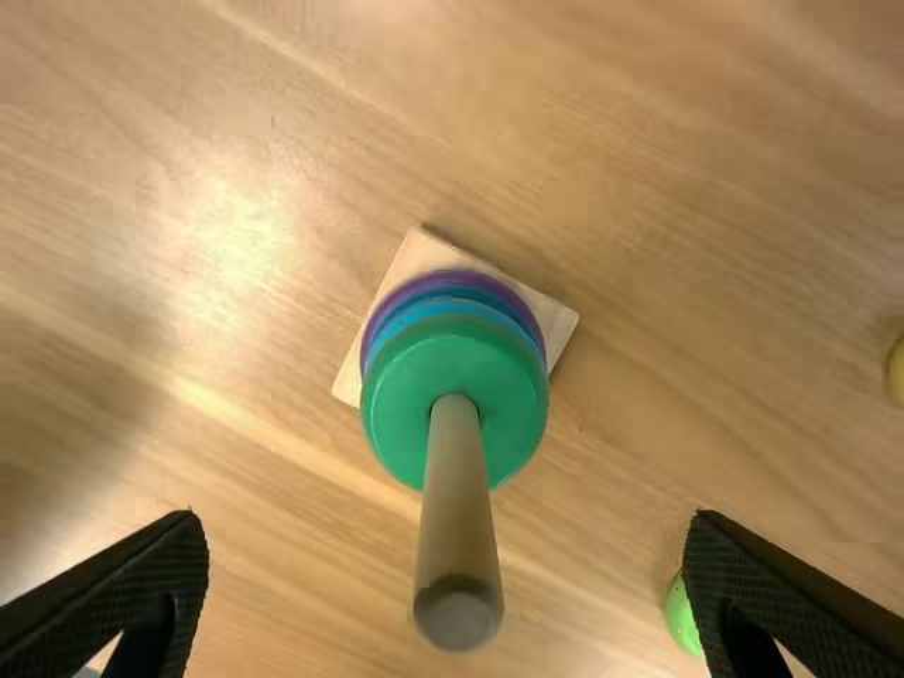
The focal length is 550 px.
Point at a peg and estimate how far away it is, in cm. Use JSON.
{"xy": [459, 521], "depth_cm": 9.7}
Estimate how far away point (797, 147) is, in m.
0.24
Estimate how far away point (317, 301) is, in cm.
25.7
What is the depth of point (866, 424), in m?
0.27
